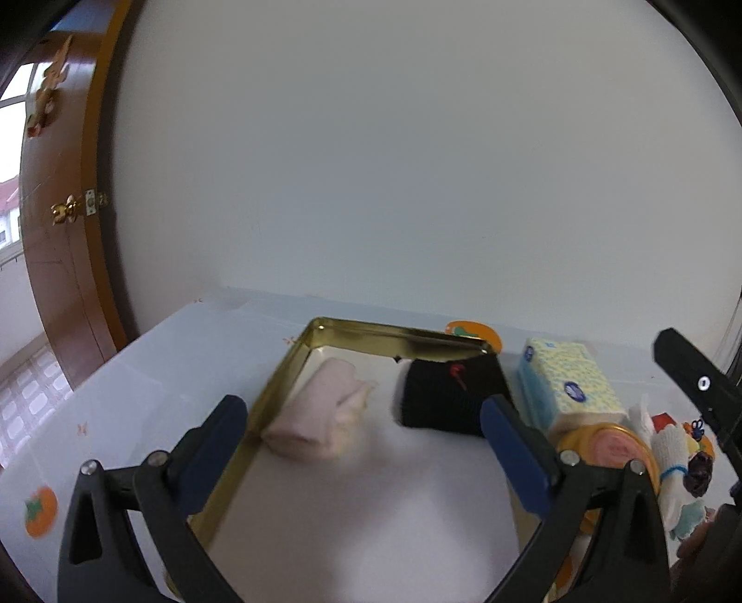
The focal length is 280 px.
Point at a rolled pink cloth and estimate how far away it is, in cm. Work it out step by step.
Location: (312, 412)
Endpoints: (295, 392), (351, 444)
Size in the image = sqrt((351 - 295)**2 + (444 - 392)**2) = 76 px
Real size ~ 6.2 cm
Depth = focal length * real size / size in the image = 280 * 6.2 / 76 = 22.8 cm
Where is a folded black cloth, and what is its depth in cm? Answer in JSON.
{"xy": [446, 393], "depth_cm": 23.9}
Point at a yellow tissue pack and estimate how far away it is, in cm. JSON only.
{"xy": [568, 385], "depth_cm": 21.2}
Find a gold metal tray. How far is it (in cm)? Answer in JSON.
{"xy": [371, 333], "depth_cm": 30.8}
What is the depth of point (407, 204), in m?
0.37
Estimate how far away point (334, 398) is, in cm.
23.0
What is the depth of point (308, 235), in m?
0.43
